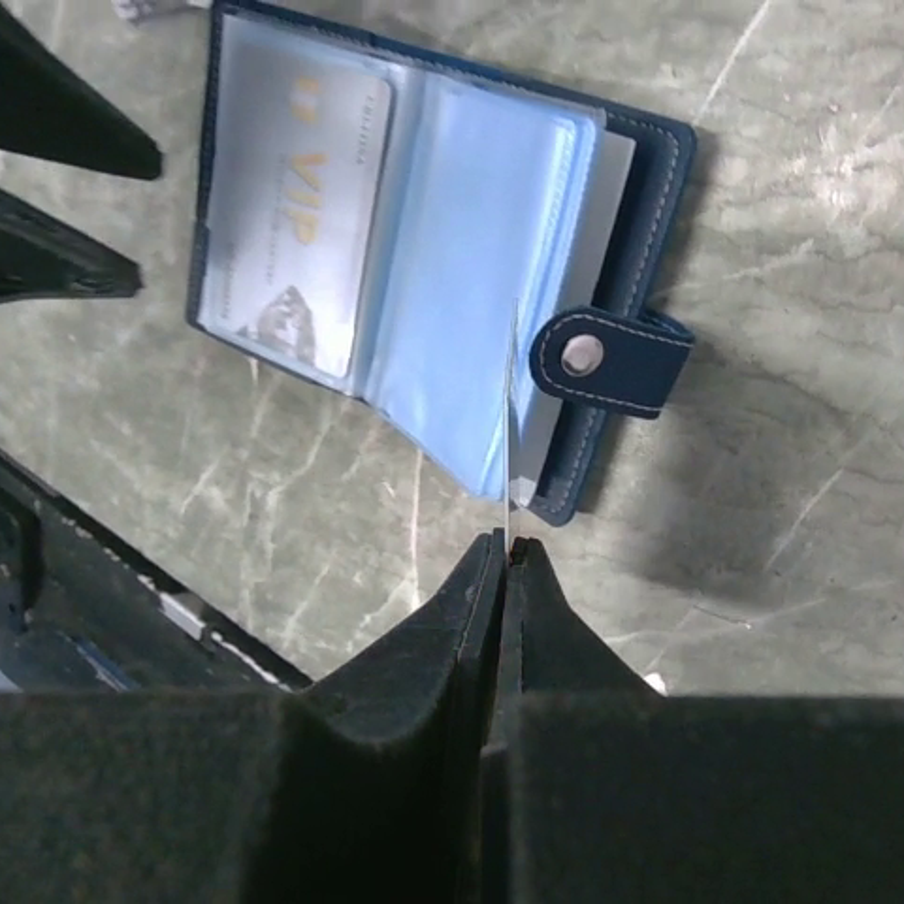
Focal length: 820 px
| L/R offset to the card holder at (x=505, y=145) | 0.3 centimeters left |
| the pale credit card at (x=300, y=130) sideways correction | 6.3 centimeters left |
